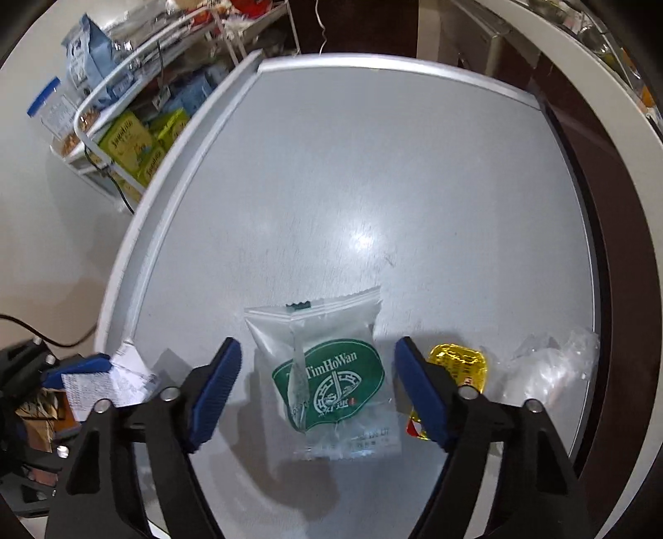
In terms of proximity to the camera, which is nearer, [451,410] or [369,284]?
[451,410]

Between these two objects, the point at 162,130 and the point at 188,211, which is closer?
the point at 188,211

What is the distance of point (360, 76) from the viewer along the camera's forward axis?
20.5cm

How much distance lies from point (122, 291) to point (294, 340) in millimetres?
153

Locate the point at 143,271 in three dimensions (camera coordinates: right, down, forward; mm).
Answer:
(-142, -6, 171)

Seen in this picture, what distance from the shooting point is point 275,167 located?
0.179 meters

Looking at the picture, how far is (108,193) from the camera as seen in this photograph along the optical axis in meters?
0.450

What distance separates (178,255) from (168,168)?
0.082m

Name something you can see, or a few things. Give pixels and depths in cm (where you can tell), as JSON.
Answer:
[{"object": "small yellow sauce tub", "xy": [458, 365], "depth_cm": 10.9}, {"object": "green TimHoWan label", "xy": [327, 382], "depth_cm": 9.6}, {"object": "grey table", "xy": [373, 187], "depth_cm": 16.1}, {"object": "crumpled clear plastic bag", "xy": [551, 365]}]

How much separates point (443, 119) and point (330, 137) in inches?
4.10

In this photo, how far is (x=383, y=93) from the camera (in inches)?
7.52

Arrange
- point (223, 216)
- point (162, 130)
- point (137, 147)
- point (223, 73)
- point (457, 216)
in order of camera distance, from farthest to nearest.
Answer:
point (223, 73) > point (162, 130) > point (137, 147) > point (223, 216) > point (457, 216)

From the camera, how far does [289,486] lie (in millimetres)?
114

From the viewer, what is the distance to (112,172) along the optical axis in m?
0.318

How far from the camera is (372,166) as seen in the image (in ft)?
0.545

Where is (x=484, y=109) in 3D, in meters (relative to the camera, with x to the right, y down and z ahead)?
(0.164, -0.168, 0.170)

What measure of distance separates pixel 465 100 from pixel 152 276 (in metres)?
0.329

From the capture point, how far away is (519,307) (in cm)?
12.2
